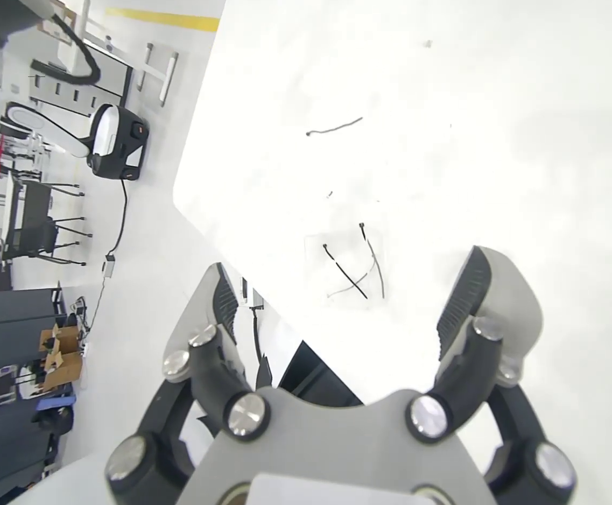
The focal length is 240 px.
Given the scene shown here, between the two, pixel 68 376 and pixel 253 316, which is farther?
pixel 68 376

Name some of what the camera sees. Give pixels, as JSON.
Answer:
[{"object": "lone tie", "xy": [337, 129]}]

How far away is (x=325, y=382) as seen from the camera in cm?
73.7

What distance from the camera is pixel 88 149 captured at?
2605mm

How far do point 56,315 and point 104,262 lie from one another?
1609 millimetres

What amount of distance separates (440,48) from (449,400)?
0.34 metres

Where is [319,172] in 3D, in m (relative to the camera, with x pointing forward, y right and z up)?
(0.356, 0.023, 0.120)

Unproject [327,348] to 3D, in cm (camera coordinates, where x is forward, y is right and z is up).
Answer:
(33.9, 3.3, -13.4)

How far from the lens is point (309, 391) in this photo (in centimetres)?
73.8

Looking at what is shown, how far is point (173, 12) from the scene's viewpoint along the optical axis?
7.743 ft

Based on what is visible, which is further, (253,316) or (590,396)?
(253,316)

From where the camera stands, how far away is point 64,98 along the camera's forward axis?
2838mm

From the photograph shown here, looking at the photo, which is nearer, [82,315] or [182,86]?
[182,86]

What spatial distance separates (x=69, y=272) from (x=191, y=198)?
16.852 ft

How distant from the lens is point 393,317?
276 millimetres

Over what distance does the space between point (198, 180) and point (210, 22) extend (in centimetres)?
217.4

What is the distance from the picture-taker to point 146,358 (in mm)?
2583

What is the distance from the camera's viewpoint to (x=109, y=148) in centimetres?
248.4
